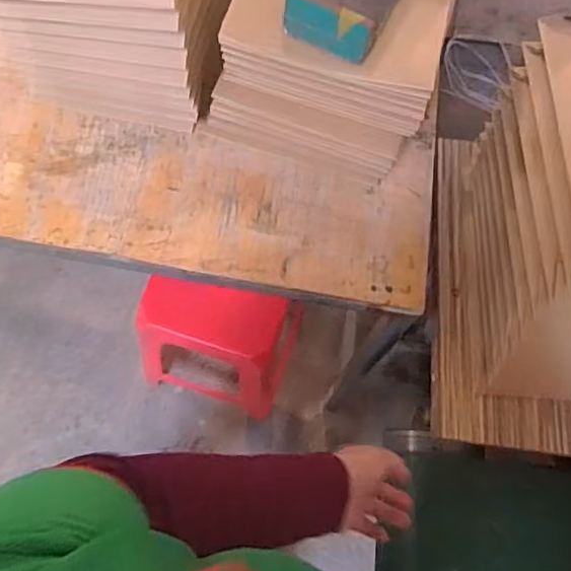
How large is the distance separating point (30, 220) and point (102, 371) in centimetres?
76.0

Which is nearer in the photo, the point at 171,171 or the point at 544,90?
the point at 544,90

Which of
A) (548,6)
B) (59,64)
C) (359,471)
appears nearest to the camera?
(359,471)

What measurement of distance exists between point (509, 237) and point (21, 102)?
26.64 inches

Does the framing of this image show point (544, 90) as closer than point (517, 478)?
Yes

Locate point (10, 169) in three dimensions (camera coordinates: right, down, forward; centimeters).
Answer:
(-37.7, -15.9, 77.2)

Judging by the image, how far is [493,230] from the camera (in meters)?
0.74

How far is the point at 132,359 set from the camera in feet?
4.75

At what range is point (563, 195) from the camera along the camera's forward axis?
581 millimetres

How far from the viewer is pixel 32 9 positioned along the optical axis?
61.9cm

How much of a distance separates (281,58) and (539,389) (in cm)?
49.8

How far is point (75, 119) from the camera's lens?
2.631 feet

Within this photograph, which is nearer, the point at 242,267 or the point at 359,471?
the point at 359,471

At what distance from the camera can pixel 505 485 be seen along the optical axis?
0.78 m

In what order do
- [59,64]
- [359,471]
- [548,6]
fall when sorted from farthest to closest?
[548,6]
[59,64]
[359,471]

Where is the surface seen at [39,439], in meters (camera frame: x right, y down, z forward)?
(-0.588, 0.364, 1.394)

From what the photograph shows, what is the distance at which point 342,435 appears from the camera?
1402 millimetres

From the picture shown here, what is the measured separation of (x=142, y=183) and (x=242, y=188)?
0.446ft

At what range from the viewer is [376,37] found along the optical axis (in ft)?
2.13

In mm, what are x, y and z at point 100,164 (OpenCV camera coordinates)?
(-253, -165, 779)

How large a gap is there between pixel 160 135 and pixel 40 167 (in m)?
0.17

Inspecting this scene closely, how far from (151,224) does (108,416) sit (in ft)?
2.69

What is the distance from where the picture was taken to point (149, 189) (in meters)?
0.77
